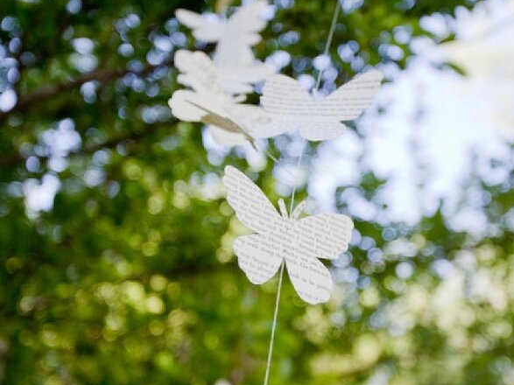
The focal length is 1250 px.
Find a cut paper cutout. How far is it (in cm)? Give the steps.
Position in the image: (285, 240)
Endpoints: (223, 182), (332, 279)
Apparent span = √((332 − 223)² + (279 − 182)²) = 146 px
Real span ≈ 6.5 cm
Distance = focal length × real span ÷ apparent span = 1250 × 6.5 ÷ 146 = 55.7 cm
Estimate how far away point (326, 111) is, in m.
0.602
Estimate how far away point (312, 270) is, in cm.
55.5
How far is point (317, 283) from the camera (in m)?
0.553
